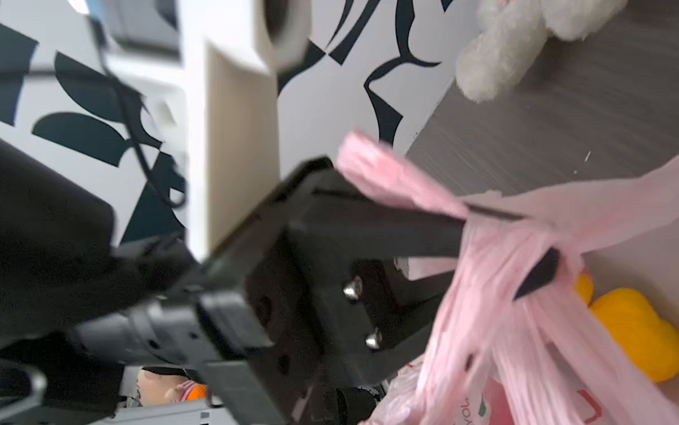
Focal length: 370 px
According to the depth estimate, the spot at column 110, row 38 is 10.4 cm from the camera.
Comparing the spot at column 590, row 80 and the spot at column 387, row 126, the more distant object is the spot at column 387, row 126.
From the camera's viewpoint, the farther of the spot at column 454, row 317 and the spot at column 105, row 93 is the spot at column 105, row 93.
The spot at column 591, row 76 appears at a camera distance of 37.5 cm.
